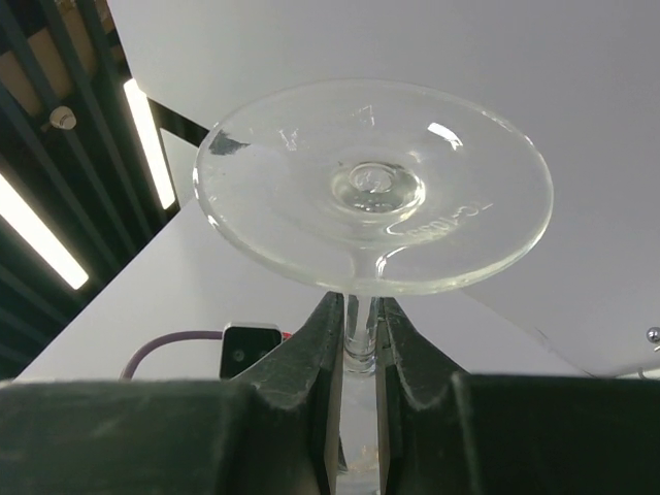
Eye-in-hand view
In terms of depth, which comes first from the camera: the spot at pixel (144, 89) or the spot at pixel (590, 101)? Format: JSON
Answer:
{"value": "spot at pixel (590, 101)"}
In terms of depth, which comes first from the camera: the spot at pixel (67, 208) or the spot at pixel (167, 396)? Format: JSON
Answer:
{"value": "spot at pixel (167, 396)"}
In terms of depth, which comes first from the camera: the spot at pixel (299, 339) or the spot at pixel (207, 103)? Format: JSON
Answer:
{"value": "spot at pixel (299, 339)"}
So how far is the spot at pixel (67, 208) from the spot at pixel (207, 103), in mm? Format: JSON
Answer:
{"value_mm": 1782}
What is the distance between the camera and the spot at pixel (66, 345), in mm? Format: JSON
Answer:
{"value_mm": 821}
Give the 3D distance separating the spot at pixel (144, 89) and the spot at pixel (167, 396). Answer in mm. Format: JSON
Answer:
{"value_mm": 1165}
